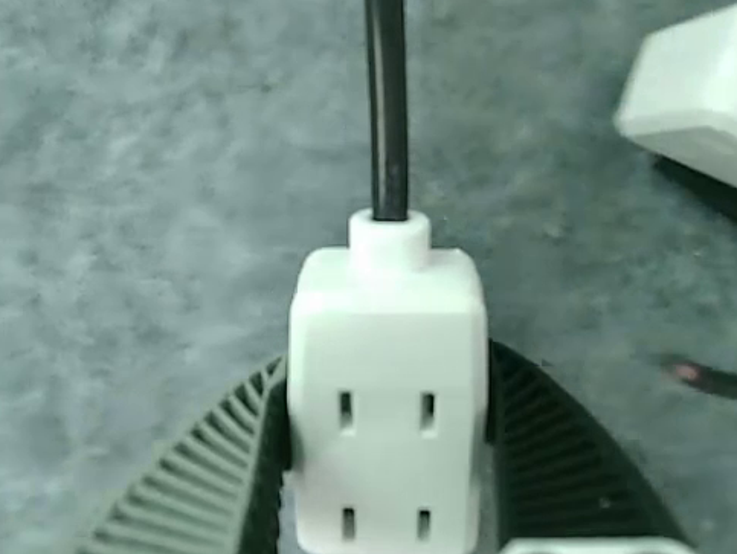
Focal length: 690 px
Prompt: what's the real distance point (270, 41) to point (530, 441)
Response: around 3.4 inches

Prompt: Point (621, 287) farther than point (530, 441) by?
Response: around 1.7 inches

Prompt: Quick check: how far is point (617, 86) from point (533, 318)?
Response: around 2.0 inches

